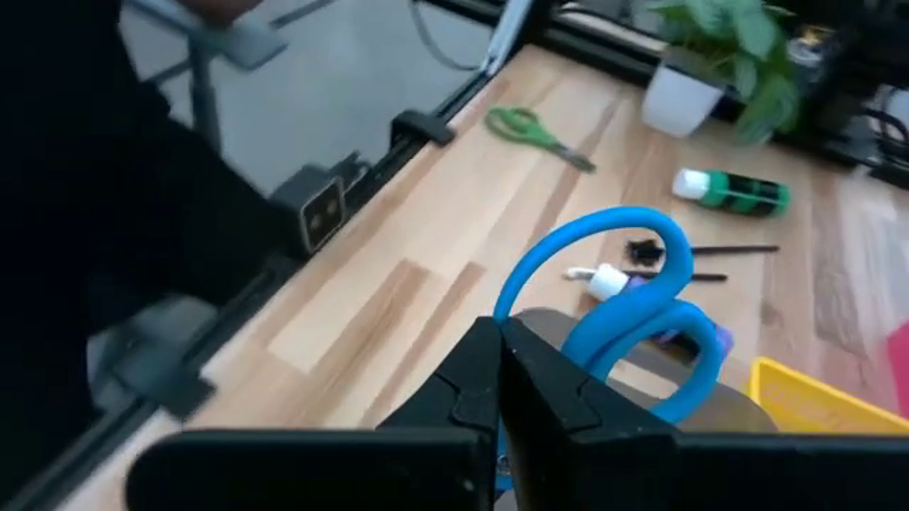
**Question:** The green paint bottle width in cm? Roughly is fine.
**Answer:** about 3cm

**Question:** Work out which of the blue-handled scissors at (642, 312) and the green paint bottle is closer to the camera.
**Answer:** the blue-handled scissors

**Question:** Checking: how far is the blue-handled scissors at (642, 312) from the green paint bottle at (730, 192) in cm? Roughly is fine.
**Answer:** about 37cm

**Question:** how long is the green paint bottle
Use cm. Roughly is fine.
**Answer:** about 10cm

